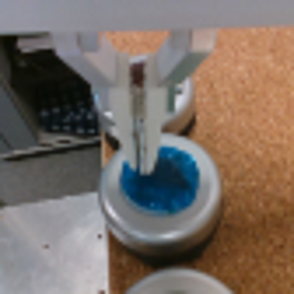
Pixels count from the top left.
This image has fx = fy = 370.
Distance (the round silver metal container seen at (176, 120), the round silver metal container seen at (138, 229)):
8.1cm
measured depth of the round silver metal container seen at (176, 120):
23.5cm
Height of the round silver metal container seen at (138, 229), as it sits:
4.2cm
